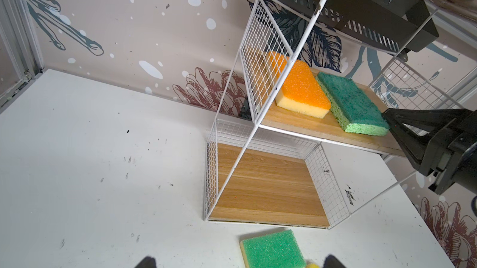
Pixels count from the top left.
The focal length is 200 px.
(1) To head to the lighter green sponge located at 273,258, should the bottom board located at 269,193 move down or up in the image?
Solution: down
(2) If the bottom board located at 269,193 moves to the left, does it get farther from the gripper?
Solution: no
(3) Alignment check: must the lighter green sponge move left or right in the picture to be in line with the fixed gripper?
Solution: left
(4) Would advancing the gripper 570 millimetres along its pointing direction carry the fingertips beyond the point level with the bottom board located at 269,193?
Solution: yes
